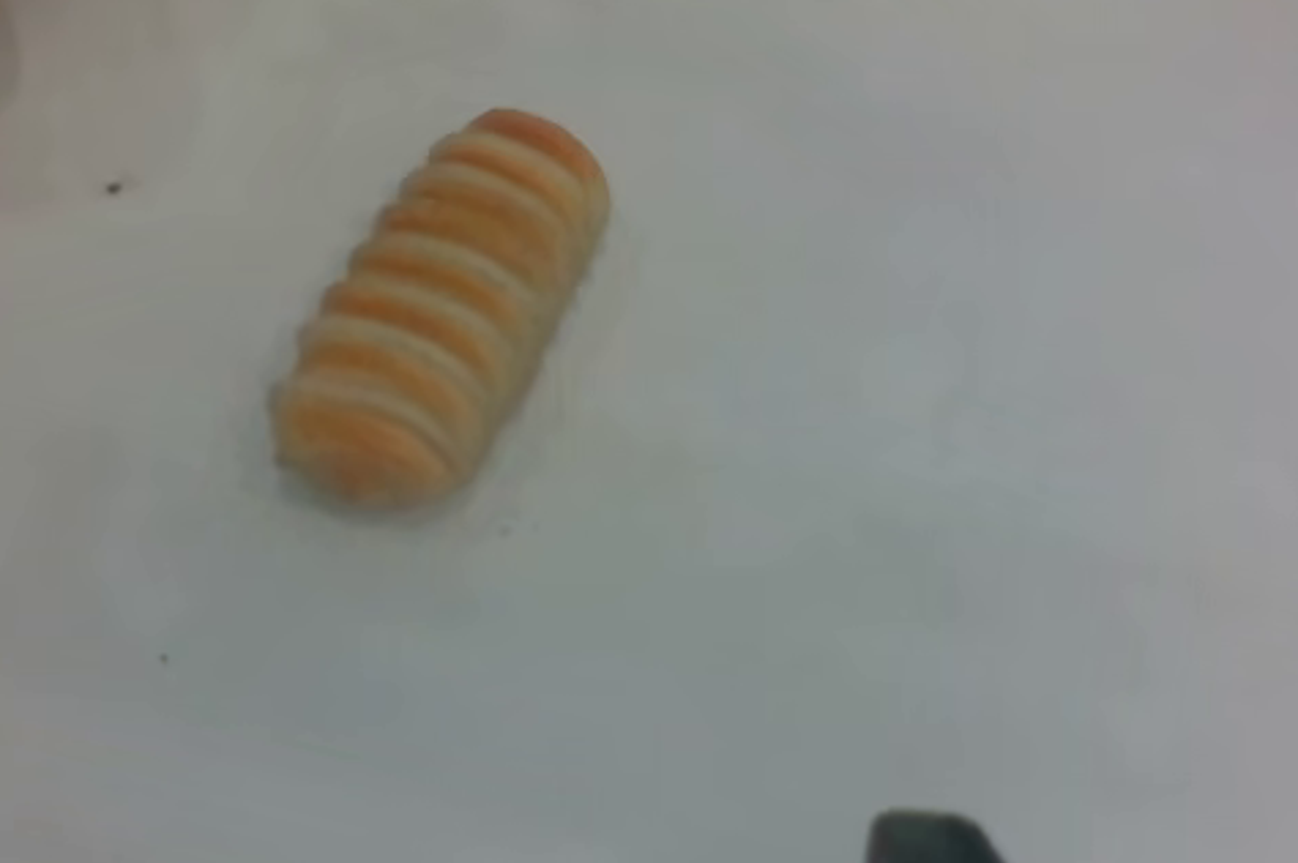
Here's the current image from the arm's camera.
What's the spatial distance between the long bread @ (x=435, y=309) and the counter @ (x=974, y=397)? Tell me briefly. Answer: Straight-line distance, the long bread to the counter: 17.7 cm.
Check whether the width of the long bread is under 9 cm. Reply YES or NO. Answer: YES
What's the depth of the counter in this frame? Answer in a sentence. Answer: Along the camera's viewing axis, the counter is 52.9 cm out.
